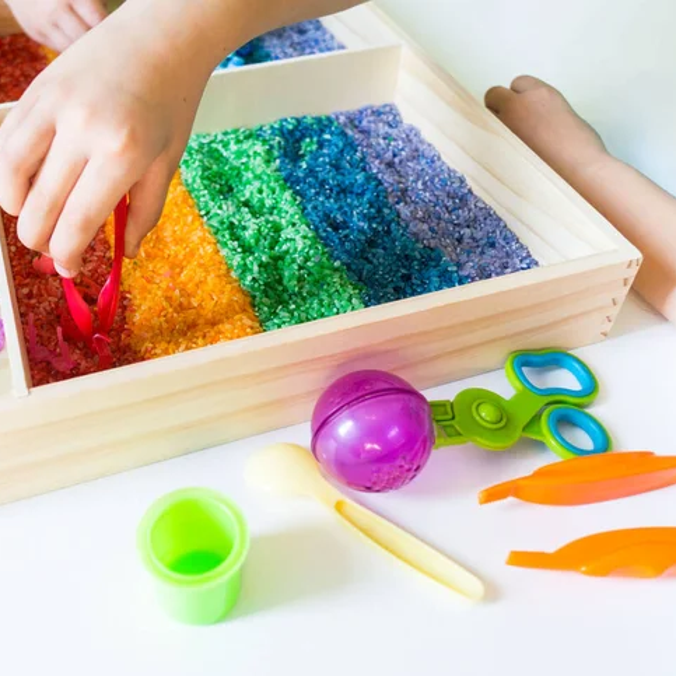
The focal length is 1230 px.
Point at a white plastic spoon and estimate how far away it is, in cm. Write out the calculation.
Location: (365, 522)
Endpoints: (254, 455), (483, 595)
Size in pixels = √((483 - 254)² + (595 - 455)²) = 268 px
Actual size ≈ 14.3 cm
Depth = focal length × actual size / size in pixels = 1230 × 14.3 / 268 = 65.6 cm
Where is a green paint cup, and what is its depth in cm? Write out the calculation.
Location: (195, 553)
Endpoints: (186, 489), (203, 623)
Size in pixels = √((203 - 186)² + (623 - 489)²) = 135 px
Actual size ≈ 6.7 cm
Depth = focal length × actual size / size in pixels = 1230 × 6.7 / 135 = 61.0 cm
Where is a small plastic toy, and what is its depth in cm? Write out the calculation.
Location: (413, 426)
Endpoints: (312, 440), (592, 400)
Size in pixels = √((592 - 312)² + (440 - 400)²) = 283 px
Actual size ≈ 14.9 cm
Depth = focal length × actual size / size in pixels = 1230 × 14.9 / 283 = 64.8 cm
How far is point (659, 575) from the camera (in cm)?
63.6
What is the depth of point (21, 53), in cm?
104.2
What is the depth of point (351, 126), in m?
0.95
